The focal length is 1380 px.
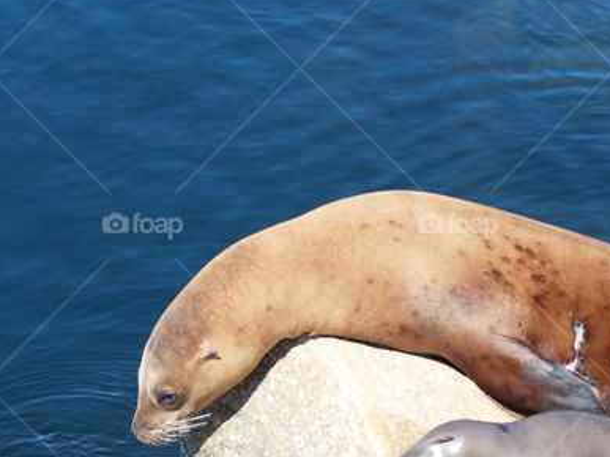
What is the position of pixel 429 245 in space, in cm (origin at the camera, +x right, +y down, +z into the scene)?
(71, 9, 790)

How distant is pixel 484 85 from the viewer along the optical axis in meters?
13.6

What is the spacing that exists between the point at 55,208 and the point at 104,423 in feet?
8.64

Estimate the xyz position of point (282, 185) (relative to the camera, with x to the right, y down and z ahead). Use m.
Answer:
(-0.19, -0.38, 12.09)

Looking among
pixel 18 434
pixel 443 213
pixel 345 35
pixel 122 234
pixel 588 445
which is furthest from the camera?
pixel 345 35

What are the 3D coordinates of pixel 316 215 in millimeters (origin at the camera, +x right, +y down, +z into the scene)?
(67, -78, 8123)

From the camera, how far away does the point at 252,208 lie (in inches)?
464

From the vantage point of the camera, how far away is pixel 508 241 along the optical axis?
315 inches

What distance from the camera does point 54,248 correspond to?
1142 centimetres

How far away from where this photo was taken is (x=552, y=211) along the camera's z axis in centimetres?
1212

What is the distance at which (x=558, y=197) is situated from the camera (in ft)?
40.3

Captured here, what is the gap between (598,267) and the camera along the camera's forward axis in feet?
26.0

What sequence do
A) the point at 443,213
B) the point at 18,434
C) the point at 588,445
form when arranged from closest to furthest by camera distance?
the point at 588,445, the point at 443,213, the point at 18,434

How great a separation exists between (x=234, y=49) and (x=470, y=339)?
22.3 ft

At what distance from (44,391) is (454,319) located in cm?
365

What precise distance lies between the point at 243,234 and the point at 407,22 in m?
4.09

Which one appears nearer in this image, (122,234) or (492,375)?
(492,375)

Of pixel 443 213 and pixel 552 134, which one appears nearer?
pixel 443 213

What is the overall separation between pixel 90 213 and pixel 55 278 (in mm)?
834

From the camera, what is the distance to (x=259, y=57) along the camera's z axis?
1375 centimetres

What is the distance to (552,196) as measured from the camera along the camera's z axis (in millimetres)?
12306

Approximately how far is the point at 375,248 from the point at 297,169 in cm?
451
